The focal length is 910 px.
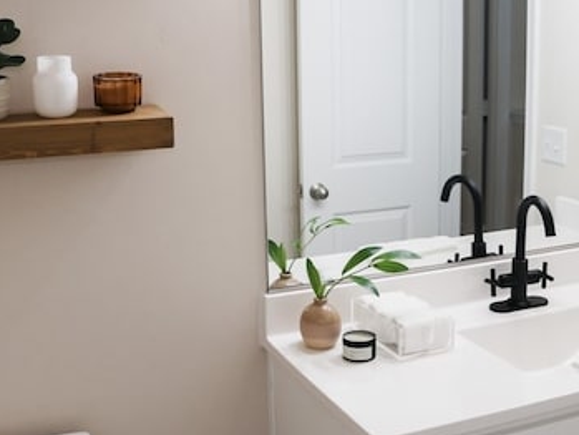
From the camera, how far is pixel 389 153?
204cm

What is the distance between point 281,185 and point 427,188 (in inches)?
14.3

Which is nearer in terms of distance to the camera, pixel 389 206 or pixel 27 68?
pixel 27 68

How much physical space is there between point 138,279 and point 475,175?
0.82 metres

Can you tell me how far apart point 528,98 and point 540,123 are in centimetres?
8

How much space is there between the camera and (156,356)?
1945 millimetres

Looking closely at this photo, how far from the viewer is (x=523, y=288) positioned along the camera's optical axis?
6.83ft

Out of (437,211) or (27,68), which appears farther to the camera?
(437,211)

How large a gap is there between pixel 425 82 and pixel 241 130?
0.45m

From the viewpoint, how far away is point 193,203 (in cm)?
190

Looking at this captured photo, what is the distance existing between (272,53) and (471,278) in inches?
28.3

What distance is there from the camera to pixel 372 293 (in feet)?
6.60

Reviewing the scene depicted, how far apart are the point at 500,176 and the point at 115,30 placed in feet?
3.20

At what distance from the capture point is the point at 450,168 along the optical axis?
6.90 ft

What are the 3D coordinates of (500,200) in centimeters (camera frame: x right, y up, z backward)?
(51, 4, -218)

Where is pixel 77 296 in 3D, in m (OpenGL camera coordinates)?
(-0.42, -0.16, -1.86)

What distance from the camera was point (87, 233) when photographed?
6.03ft

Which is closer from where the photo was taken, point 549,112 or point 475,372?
point 475,372

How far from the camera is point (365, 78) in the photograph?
1976 mm

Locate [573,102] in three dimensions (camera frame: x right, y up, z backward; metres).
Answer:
(0.74, 0.30, -2.29)

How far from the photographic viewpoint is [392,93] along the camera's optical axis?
201 centimetres
